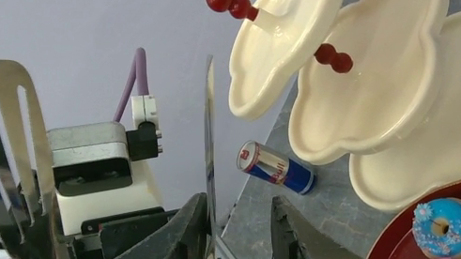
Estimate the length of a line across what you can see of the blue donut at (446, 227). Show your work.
True span ≈ 6.0 cm
Edges: (447, 199), (447, 256)
Apparent span = 256 − 199 = 57 px
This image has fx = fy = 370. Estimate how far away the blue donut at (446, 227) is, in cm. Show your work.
Depth = focal length × true span / apparent span = 370 × 6.0 / 57 = 38.9 cm
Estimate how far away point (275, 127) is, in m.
0.810
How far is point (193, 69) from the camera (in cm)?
78.1
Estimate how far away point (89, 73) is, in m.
0.704
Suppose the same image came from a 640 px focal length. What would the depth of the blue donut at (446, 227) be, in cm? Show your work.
Depth = focal length × true span / apparent span = 640 × 6.0 / 57 = 67.4 cm
